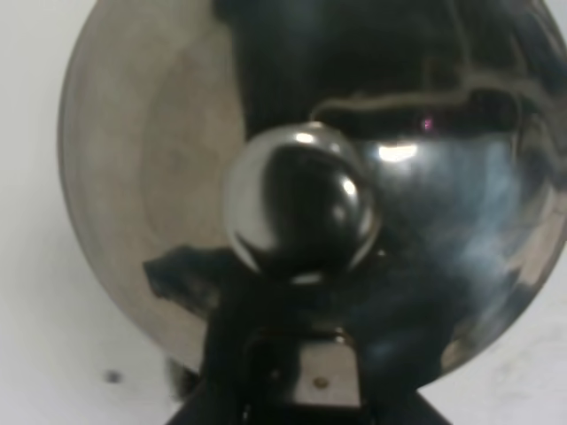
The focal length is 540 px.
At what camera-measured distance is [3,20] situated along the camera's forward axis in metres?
0.251

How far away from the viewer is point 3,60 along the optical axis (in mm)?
253

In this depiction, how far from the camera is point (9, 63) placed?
25.3 cm

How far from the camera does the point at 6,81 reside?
0.832 feet
